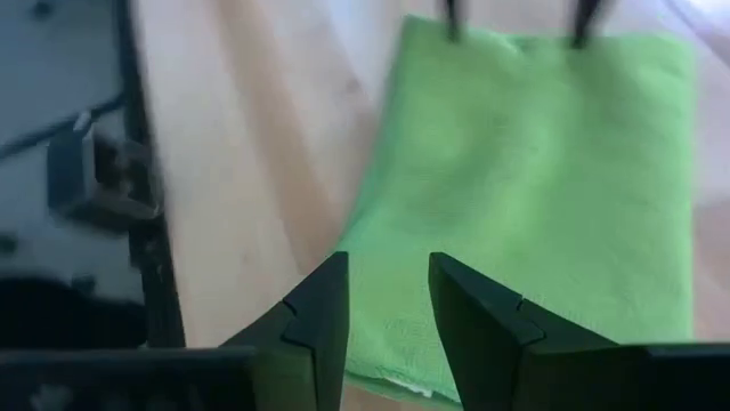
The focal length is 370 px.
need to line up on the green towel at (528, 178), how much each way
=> 7.1 centimetres right and 0.4 centimetres up
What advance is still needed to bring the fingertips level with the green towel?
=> 8.0 centimetres
